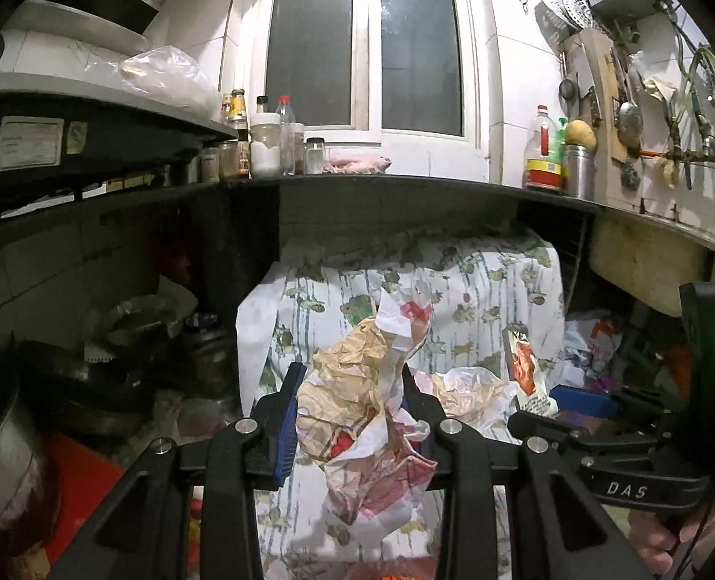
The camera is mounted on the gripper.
**Question:** Please report the distance between the lens and pixel <525, 420>. I need it in meters. No need to be exact.
**Answer:** Approximately 0.14 m.

**Question:** Between pixel <469, 338> and pixel <449, 129>, which is further from where the shot was taken?
**Answer:** Pixel <449, 129>.

**Question:** I need to know if pixel <241, 268> is closer than 0.4 m to the camera. Reply YES or NO.
**Answer:** NO.

**Question:** Tell me: pixel <352, 45> or pixel <287, 510>, which is nearer the camera?
**Answer:** Pixel <287, 510>.

**Question:** Could you estimate how far pixel <342, 274> is from the camera? I need it in meters. No need to be exact.
**Answer:** Approximately 0.61 m.

**Question:** What's the 3D distance pixel <342, 274> to pixel <287, 510>? I need it in meters. No need to be exact.
**Answer:** Approximately 0.46 m.

